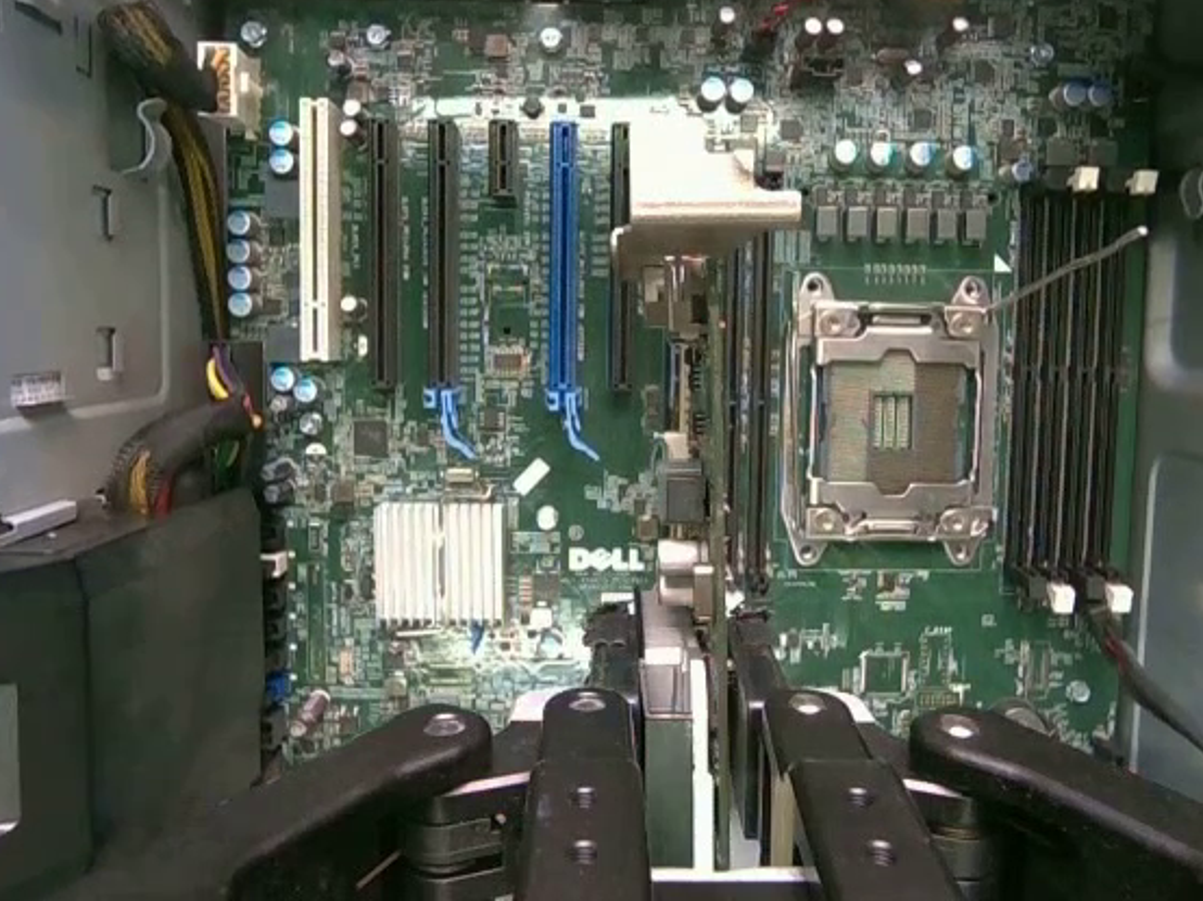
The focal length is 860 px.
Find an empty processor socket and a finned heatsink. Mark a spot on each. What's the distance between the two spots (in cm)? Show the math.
Empty processor socket: pixel (891, 415), depth ≈ 29.7 cm
Finned heatsink: pixel (444, 559), depth ≈ 29.3 cm
Offset across the image ≈ 16.2 cm
Depth offset = 29.7 - 29.3 = 0.4 cm
Distance = √(offset across the image² + depth offset²) = √(16.2² + 0.4²) = 16.2 cm
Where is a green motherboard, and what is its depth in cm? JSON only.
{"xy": [480, 448], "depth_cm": 29.6}
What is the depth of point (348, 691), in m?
0.30
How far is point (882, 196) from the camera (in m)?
0.29
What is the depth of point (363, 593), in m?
0.30
